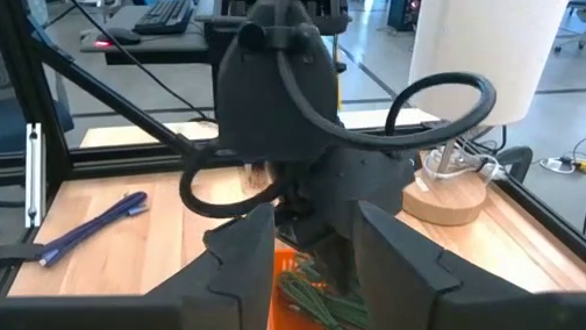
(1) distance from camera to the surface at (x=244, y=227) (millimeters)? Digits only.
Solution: 85
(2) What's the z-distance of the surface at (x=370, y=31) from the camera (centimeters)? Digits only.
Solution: 490.0
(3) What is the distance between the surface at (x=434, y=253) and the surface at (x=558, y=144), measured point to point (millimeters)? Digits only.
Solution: 3104
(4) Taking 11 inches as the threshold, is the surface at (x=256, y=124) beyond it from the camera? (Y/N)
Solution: N
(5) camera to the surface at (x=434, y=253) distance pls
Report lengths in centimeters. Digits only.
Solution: 7.5
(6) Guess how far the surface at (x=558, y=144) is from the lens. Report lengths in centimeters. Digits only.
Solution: 260.9
